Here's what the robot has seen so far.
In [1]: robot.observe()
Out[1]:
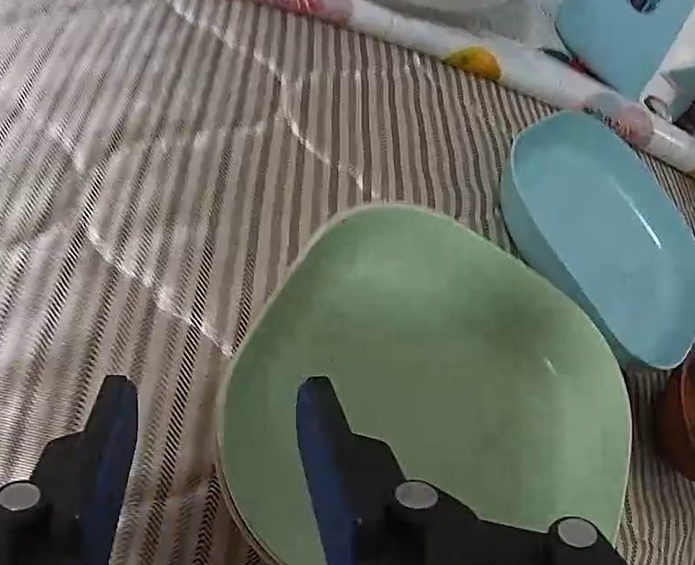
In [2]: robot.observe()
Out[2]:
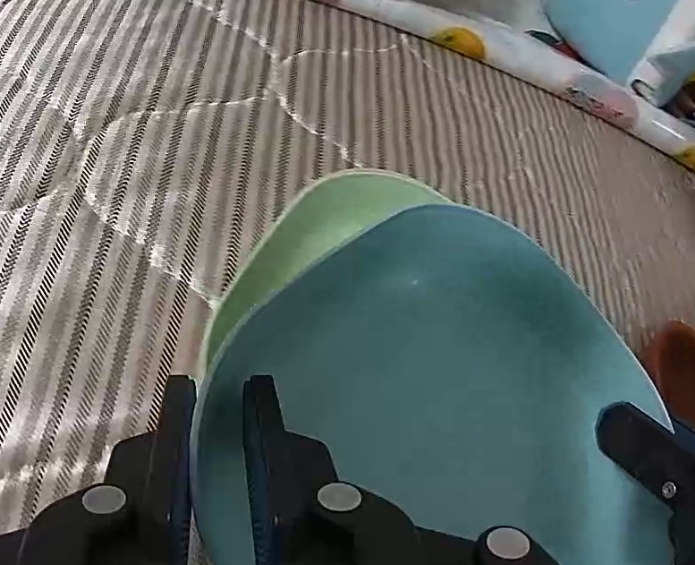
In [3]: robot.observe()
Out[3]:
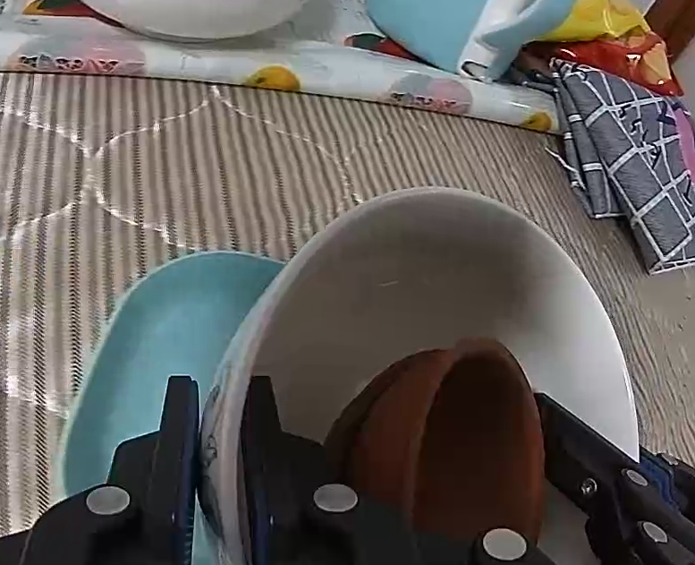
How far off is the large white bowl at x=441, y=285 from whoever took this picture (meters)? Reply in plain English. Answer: The large white bowl at x=441, y=285 sits 0.152 metres from the camera.
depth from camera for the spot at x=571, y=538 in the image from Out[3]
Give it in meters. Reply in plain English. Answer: In camera coordinates, the spot at x=571, y=538 in the image from Out[3] has a depth of 0.133 metres.
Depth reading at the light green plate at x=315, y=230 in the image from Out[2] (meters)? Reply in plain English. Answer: The range from the camera to the light green plate at x=315, y=230 in the image from Out[2] is 0.190 metres.
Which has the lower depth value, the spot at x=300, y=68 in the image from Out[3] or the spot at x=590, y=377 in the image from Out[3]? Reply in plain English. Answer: Of the spot at x=300, y=68 in the image from Out[3] and the spot at x=590, y=377 in the image from Out[3], the one in front from the camera's view is the spot at x=590, y=377 in the image from Out[3].
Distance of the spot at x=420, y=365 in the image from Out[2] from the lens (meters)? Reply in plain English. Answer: The scene depth at the spot at x=420, y=365 in the image from Out[2] is 0.157 metres.
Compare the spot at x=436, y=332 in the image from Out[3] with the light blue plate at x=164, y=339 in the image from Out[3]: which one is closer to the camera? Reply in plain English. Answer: Between the spot at x=436, y=332 in the image from Out[3] and the light blue plate at x=164, y=339 in the image from Out[3], the one closer to the camera is the spot at x=436, y=332 in the image from Out[3].
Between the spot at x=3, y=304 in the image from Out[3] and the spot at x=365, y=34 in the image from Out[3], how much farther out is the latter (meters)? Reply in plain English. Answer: Subtracting the depth of the spot at x=3, y=304 in the image from Out[3] from that of the spot at x=365, y=34 in the image from Out[3] gives 0.232 metres.
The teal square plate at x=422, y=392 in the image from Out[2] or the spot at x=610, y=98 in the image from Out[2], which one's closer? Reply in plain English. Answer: When the spot at x=610, y=98 in the image from Out[2] and the teal square plate at x=422, y=392 in the image from Out[2] are compared by distance to the camera, the closer is the teal square plate at x=422, y=392 in the image from Out[2].
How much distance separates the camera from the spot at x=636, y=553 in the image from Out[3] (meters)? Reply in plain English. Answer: The z-distance from the camera to the spot at x=636, y=553 in the image from Out[3] is 0.096 metres.
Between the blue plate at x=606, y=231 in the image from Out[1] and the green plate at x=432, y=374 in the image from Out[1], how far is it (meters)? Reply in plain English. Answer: The estimated distance from the blue plate at x=606, y=231 in the image from Out[1] to the green plate at x=432, y=374 in the image from Out[1] is 0.164 metres.
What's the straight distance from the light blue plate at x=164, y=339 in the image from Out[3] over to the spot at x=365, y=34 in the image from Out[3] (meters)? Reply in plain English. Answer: Measured point to point, the light blue plate at x=164, y=339 in the image from Out[3] and the spot at x=365, y=34 in the image from Out[3] are 0.334 metres apart.
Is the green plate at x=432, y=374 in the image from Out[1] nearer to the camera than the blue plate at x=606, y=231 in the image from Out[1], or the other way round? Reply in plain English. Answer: Weighing the blue plate at x=606, y=231 in the image from Out[1] against the green plate at x=432, y=374 in the image from Out[1] for camera distance, the nearer is the green plate.
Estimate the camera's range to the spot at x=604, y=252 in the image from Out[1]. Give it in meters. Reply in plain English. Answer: Looking through the camera, the spot at x=604, y=252 in the image from Out[1] is about 0.284 metres away.
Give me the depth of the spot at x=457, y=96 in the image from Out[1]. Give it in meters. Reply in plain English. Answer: The scene depth at the spot at x=457, y=96 in the image from Out[1] is 0.308 metres.
